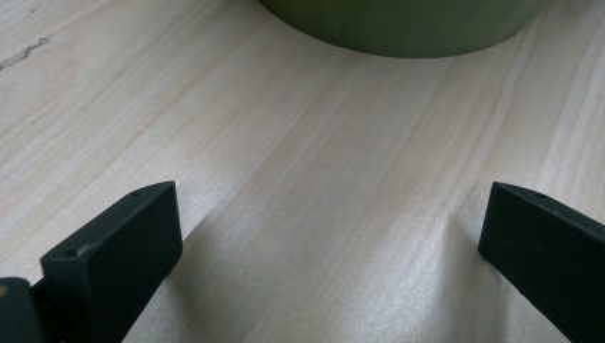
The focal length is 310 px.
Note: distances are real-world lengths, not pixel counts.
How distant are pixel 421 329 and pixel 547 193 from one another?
66mm

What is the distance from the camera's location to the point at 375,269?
0.095 metres

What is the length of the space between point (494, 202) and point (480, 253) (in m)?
0.024

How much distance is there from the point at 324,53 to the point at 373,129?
0.043 metres

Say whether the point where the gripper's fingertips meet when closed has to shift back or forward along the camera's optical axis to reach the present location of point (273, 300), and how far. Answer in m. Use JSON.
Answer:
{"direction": "back", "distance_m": 0.023}

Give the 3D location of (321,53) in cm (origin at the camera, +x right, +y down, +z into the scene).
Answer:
(0.8, -5.2, 13.5)

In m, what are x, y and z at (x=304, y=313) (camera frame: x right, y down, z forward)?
(0.001, 0.041, 0.090)

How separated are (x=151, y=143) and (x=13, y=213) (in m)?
0.049

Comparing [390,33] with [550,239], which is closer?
[550,239]

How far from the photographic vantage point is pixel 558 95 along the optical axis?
126 mm

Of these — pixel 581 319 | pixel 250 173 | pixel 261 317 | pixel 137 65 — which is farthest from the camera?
pixel 137 65

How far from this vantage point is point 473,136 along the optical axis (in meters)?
0.117

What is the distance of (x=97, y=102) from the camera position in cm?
12.3

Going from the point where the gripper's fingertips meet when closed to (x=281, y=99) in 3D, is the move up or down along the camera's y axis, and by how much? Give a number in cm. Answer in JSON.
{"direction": "up", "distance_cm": 3.6}

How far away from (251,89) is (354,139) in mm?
47

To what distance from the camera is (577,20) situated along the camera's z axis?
5.71 inches

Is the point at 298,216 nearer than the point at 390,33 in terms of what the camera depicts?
Yes

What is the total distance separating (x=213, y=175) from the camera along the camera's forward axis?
109 millimetres

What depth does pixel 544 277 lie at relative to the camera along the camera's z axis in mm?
68

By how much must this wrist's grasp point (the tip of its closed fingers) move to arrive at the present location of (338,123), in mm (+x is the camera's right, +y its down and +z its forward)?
(4, -26, 6)

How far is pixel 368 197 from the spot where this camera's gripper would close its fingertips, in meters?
0.015

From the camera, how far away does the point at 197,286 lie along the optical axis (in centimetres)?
9.2

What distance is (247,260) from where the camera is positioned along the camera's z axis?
0.096 metres

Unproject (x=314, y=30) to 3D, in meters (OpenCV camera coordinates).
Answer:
(0.005, -0.062, 0.135)

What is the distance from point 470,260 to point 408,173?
0.034m

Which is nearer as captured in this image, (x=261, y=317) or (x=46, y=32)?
(x=261, y=317)

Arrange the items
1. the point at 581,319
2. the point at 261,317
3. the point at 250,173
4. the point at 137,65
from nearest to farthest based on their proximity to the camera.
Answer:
1. the point at 581,319
2. the point at 261,317
3. the point at 250,173
4. the point at 137,65
